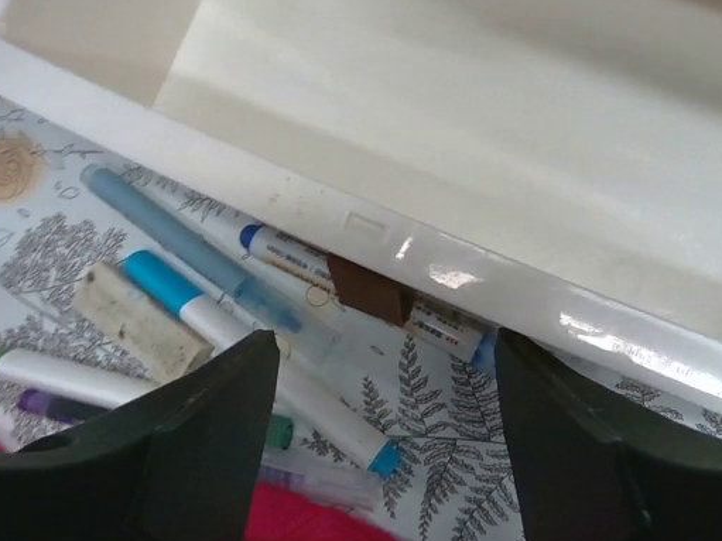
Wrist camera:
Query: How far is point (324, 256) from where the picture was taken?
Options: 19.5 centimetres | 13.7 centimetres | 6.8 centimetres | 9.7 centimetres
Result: 19.5 centimetres
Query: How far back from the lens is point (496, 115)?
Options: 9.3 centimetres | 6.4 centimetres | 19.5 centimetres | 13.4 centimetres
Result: 19.5 centimetres
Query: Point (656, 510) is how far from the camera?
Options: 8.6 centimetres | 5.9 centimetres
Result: 5.9 centimetres
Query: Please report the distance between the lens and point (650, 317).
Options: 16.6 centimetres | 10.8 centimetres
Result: 10.8 centimetres
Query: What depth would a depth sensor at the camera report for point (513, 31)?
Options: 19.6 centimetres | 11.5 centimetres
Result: 19.6 centimetres
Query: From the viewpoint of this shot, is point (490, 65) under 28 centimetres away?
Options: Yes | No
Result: Yes
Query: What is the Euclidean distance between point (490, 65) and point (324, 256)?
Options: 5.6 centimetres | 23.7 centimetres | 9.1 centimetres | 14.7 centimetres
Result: 9.1 centimetres
